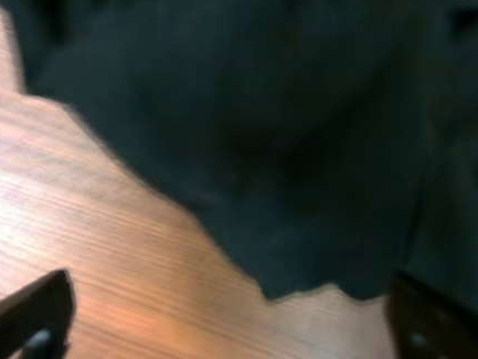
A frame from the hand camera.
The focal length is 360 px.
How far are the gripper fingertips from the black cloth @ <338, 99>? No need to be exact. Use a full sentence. Right now, the black cloth @ <338, 99> is 9 centimeters from the gripper tips.
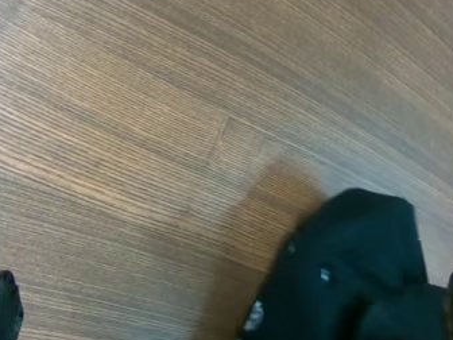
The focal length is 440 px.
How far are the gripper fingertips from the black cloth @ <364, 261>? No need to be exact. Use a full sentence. Right now, the black cloth @ <364, 261> is 28 centimeters from the gripper tips.
